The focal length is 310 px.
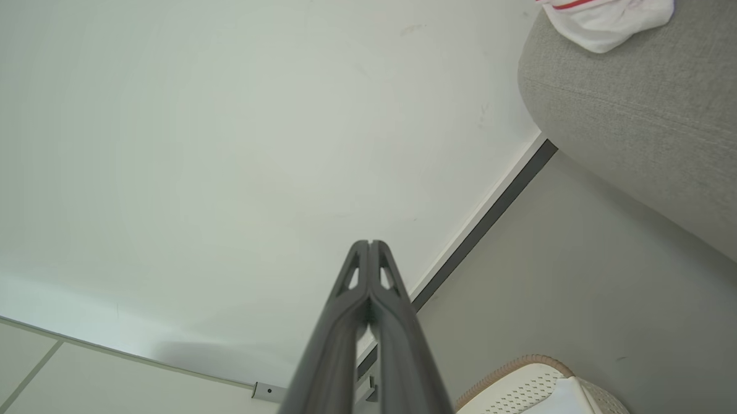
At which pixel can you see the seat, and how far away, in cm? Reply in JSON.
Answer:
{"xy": [653, 107], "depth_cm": 20.8}

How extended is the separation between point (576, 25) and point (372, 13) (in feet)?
1.36

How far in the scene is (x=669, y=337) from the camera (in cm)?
37.8

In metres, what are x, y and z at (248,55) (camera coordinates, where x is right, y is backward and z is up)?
(-0.230, -0.593, 0.287)

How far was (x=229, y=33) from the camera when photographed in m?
0.57

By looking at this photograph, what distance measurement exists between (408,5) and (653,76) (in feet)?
1.54

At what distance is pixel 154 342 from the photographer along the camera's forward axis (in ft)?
3.22

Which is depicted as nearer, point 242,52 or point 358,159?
point 242,52

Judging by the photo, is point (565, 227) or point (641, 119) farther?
point (565, 227)

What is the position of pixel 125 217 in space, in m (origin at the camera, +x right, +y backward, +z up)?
(-0.605, -0.742, -0.026)

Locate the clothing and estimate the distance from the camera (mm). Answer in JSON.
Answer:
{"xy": [603, 8], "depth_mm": 224}

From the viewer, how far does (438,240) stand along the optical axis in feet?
2.72

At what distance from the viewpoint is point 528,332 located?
1.908ft

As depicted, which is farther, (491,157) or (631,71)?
(491,157)

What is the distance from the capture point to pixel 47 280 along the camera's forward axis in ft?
2.69

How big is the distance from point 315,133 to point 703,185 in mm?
608

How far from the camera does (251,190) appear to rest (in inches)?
28.66

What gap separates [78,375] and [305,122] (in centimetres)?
81.2

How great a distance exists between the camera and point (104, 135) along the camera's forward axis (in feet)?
2.11
